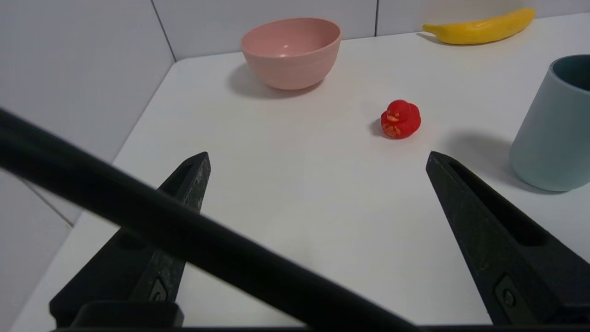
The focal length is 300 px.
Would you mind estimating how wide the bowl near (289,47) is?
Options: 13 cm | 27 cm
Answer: 13 cm
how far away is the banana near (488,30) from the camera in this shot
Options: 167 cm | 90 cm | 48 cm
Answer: 48 cm
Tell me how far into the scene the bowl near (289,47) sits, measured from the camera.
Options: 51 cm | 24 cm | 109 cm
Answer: 51 cm
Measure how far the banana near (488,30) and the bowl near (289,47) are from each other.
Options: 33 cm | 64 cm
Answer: 33 cm
